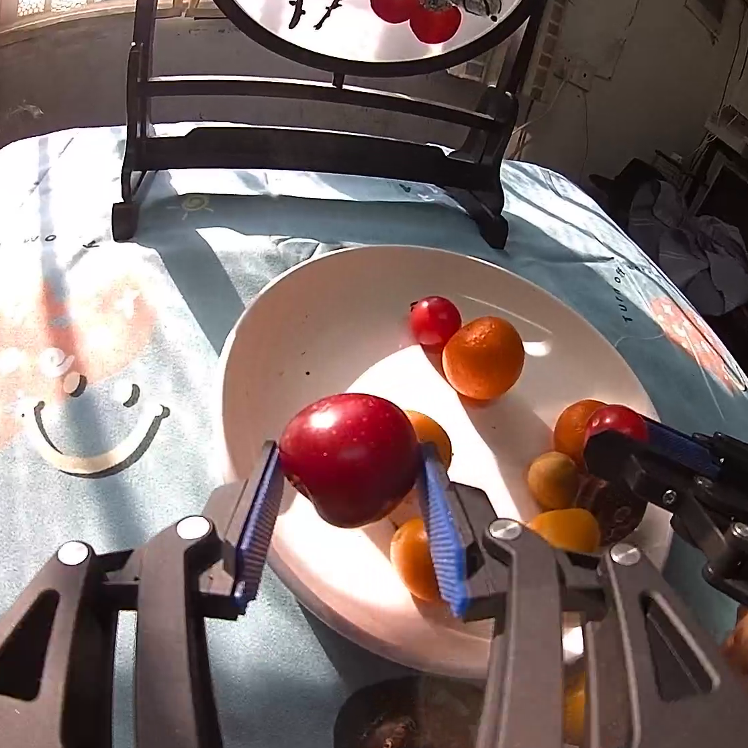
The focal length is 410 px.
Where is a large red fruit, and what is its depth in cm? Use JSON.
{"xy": [349, 451], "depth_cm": 10.1}
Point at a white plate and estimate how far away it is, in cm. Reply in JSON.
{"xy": [327, 330], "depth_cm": 23.7}
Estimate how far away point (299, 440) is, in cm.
10.6
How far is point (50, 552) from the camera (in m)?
0.123
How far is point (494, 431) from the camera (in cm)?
21.5
